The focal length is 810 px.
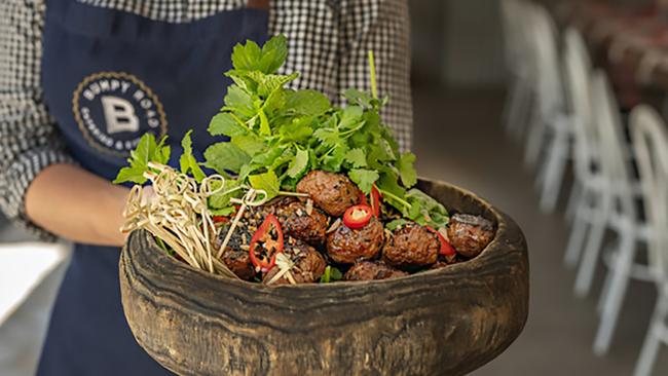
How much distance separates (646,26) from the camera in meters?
4.89

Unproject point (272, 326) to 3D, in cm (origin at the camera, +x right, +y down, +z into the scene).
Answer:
(-4, 9, 50)

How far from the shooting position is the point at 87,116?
3.63 feet

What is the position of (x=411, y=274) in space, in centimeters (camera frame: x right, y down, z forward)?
(5, 6, 56)

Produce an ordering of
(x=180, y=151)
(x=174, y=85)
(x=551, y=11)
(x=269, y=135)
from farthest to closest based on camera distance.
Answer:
(x=551, y=11), (x=174, y=85), (x=180, y=151), (x=269, y=135)

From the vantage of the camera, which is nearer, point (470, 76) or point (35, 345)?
point (35, 345)

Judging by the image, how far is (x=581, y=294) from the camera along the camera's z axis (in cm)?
329

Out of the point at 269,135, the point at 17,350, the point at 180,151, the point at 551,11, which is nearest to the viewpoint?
the point at 269,135

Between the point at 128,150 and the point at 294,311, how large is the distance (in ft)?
2.24

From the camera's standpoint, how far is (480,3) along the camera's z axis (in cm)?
755

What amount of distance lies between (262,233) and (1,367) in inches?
81.3

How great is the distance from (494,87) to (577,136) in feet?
13.2

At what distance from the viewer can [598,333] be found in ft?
9.73

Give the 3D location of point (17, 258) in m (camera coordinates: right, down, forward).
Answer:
(-1.06, 0.24, 2.71)

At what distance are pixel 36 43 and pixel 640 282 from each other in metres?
2.94

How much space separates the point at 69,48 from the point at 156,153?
0.52 m

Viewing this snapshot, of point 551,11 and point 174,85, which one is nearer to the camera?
point 174,85

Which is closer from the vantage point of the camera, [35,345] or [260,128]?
[260,128]

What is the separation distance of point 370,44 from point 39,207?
0.49 m

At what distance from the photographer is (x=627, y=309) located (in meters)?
3.16

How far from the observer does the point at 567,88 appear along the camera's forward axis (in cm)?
526

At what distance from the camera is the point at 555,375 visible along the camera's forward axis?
8.88 ft

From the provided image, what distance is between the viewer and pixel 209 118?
1.12 meters
